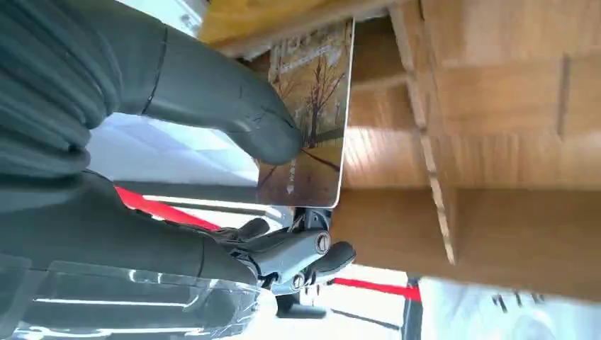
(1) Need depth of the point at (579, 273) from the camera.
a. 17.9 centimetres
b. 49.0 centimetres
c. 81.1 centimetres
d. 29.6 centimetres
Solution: a
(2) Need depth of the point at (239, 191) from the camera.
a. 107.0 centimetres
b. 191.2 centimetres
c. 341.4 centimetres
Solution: c
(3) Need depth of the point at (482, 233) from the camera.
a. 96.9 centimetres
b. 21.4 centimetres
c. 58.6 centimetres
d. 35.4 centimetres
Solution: b
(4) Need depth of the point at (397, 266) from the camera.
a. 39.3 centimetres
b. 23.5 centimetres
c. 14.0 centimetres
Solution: b
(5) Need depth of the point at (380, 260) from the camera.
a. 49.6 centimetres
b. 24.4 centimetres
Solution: b
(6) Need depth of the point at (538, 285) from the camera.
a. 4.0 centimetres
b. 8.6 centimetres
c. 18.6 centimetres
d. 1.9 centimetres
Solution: c
